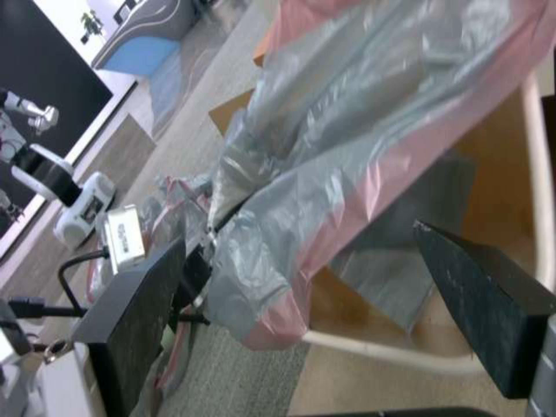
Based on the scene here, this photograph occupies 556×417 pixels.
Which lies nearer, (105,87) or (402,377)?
(402,377)

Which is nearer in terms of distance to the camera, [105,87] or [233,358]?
[233,358]

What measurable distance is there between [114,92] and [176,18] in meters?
1.30

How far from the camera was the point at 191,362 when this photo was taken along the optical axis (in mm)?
820

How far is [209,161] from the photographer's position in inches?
62.15

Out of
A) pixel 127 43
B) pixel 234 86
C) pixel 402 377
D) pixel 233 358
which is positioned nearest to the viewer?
pixel 402 377

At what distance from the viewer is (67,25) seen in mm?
3873

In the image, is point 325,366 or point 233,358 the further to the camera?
point 233,358

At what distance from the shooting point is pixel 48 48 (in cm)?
379.9

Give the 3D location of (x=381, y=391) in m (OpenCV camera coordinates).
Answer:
(0.192, 0.255, 0.521)

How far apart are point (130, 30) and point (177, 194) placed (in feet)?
13.31

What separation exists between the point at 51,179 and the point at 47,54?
284.0 cm

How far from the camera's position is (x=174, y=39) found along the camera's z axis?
4.43m

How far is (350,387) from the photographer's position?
1.826ft

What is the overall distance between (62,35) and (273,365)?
4850 millimetres

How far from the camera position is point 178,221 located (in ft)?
3.41

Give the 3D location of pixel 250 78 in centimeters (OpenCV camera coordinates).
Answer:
(-17.9, -63.0, 179.8)

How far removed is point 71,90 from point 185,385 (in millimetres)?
4531

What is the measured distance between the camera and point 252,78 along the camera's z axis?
1.79 metres

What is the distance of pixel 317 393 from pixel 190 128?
1.82 metres

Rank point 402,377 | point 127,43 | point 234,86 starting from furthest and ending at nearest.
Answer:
point 127,43, point 234,86, point 402,377

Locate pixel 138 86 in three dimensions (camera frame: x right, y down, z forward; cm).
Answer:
(-235.8, -156.0, 469.7)

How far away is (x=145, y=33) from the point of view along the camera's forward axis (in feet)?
13.91
